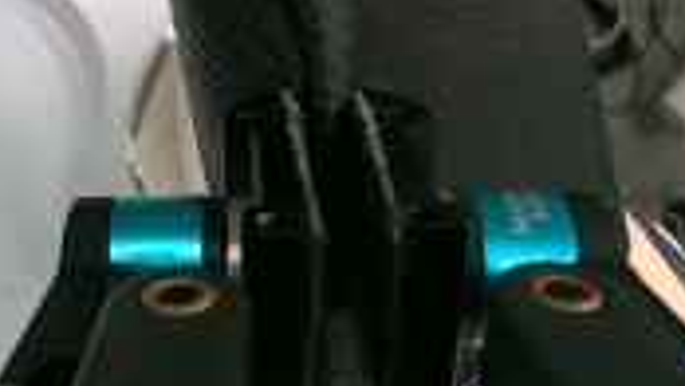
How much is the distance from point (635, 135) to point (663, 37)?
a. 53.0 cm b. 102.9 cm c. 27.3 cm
c.
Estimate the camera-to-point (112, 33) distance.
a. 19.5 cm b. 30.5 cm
b.
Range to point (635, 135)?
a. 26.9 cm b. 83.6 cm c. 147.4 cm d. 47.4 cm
c.
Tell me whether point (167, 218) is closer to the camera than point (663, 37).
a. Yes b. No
a.
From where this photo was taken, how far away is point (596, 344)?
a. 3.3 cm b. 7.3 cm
b.
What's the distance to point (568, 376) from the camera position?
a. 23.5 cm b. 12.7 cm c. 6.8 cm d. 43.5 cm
c.
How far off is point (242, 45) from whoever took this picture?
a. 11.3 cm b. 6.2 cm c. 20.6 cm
a.
